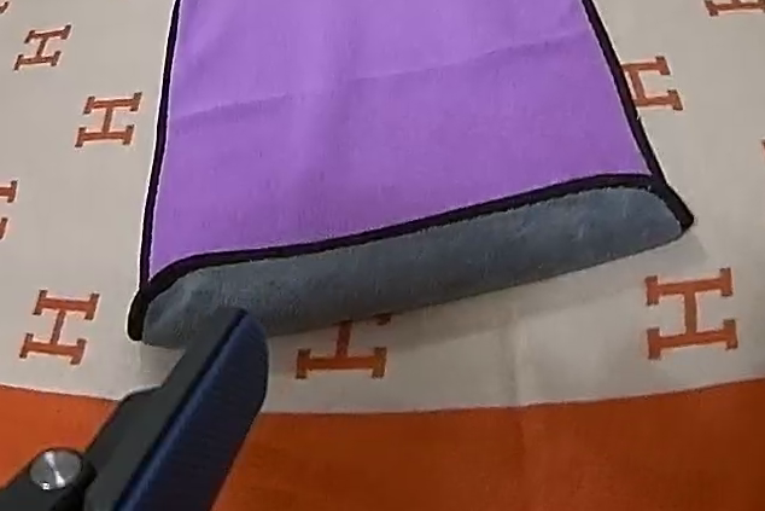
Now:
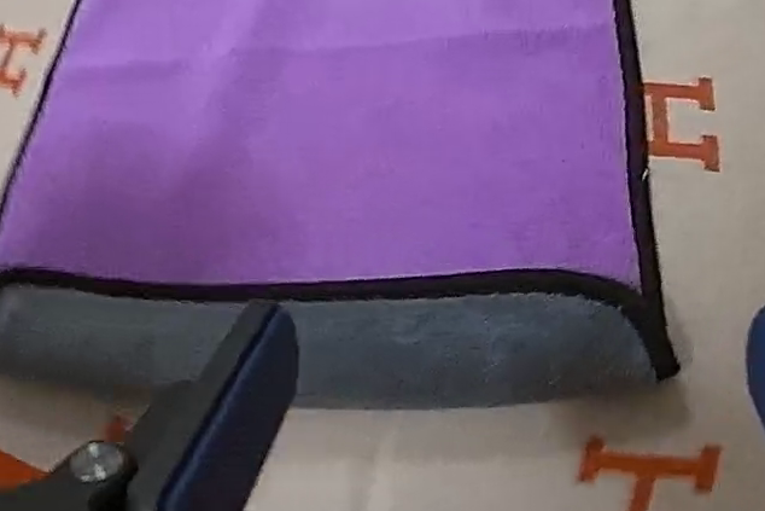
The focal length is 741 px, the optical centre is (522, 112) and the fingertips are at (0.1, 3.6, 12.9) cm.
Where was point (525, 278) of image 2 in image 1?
[585, 183]
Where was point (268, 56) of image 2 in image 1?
[351, 84]
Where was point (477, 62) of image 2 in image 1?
[504, 68]
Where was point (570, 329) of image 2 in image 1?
[621, 208]
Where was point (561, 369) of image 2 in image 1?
[620, 234]
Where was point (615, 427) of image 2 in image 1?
[661, 267]
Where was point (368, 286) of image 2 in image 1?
[482, 208]
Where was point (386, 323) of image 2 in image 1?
[501, 228]
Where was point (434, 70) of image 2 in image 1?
[476, 77]
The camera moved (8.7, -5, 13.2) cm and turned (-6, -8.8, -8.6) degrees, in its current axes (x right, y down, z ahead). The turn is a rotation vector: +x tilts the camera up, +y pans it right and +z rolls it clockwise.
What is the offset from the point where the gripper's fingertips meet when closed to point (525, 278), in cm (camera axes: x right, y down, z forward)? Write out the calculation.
In image 1: (585, 183)
Lens distortion: small
Without the rotation = (585, 183) rotated by (6, 8.8, 8.6) degrees = (695, 124)
Parallax in x = 695 - 525 = 170 px
Pixels from centre = 695 - 522 = 173 px
Depth = (focal length * move right - pixels from centre * move ahead) / parallax = (741 * 8.7 - 173 * 13.2) / 170 = (6446.7 - 2283.6) / 170 = 4163.1 / 170 = 24.5 cm
Right of the camera = (x - centre x) * depth / focal length = (525 - 522) * 24.5 / 741 = 0.1 cm
Down from the camera = (y - centre y) * depth / focal length = (278 - 112) * 24.5 / 741 = 5.5 cm
Offset = (right, down, depth) - fingertips = (0.1, 5.5, 24.5) - (0.1, 3.6, 12.9) = (0.0, 1.9, 11.6) cm
If I closed now, would that point be between the fingertips? no
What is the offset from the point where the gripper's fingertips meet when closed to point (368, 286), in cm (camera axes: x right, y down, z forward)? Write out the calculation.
In image 1: (482, 208)
Lens distortion: small
Without the rotation = (482, 208) rotated by (6, 8.8, 8.6) degrees = (588, 132)
Parallax in x = 588 - 368 = 220 px
Pixels from centre = 588 - 522 = 66 px
Depth = (focal length * move right - pixels from centre * move ahead) / parallax = (741 * 8.7 - 66 * 13.2) / 220 = (6446.7 - 871.2) / 220 = 5575.5 / 220 = 25.3 cm
Right of the camera ≈ -5.5 cm
Down from the camera ≈ 6.2 cm
Offset = (right, down, depth) - fingertips = (-5.5, 6.2, 25.3) - (0.1, 3.6, 12.9) = (-5.6, 2.6, 12.4) cm
If I closed now, would that point be between the fingertips? no
